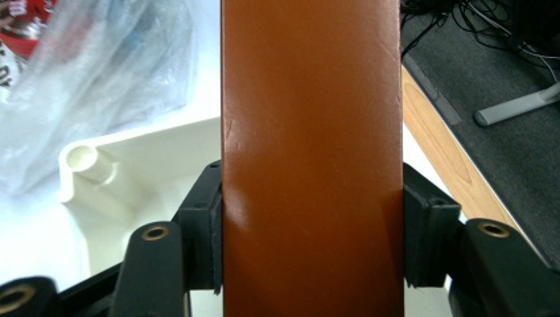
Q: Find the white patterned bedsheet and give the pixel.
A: not in the image
